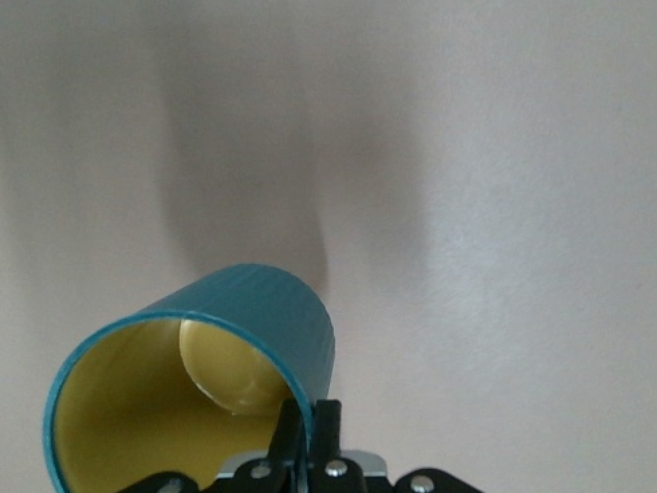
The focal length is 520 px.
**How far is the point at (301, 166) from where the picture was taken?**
Its depth is about 11.1 inches.

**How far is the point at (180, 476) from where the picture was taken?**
Its depth is about 4.6 inches.

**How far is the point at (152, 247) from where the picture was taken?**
Its depth is about 11.9 inches.

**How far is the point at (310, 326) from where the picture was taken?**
Its depth is about 7.1 inches.

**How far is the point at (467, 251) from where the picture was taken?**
Its depth is about 10.9 inches.

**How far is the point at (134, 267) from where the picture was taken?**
Its depth is about 12.0 inches.

